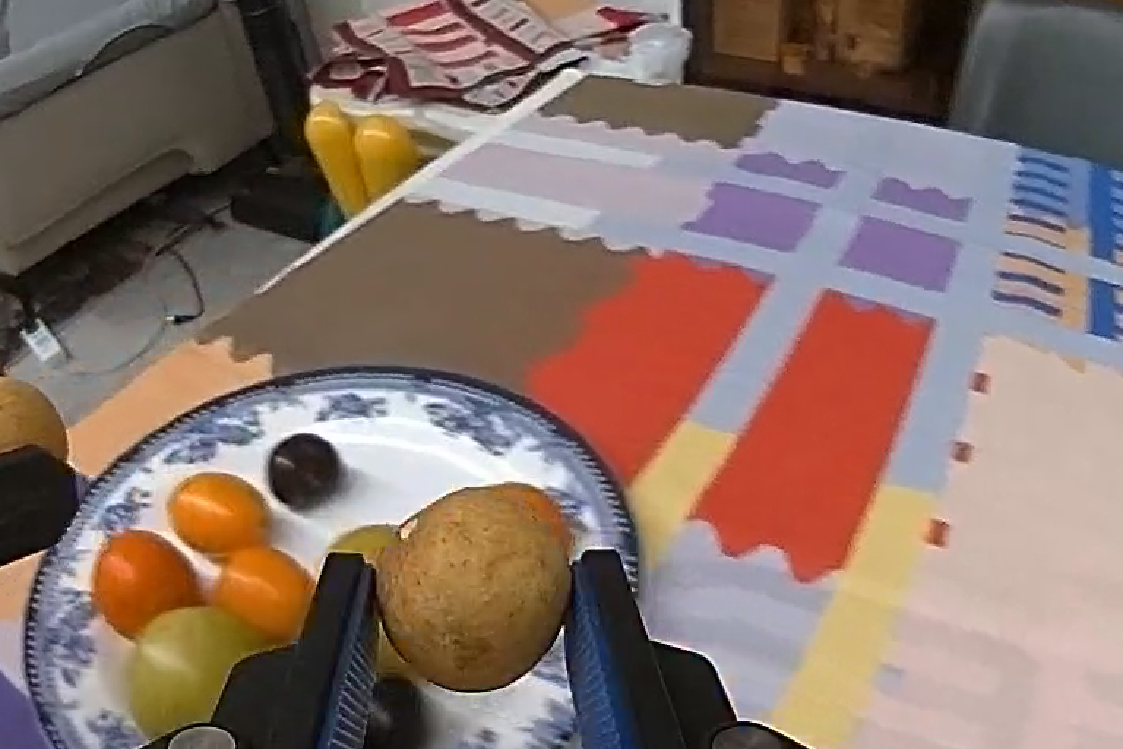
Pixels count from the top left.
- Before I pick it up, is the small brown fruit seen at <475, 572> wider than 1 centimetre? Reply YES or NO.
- YES.
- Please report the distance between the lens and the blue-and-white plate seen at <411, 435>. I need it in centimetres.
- 36 centimetres or so.
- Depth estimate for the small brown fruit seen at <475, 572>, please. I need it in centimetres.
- 10 centimetres from the camera.
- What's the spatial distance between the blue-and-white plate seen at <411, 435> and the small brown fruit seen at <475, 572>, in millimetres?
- Best guess: 256 millimetres.
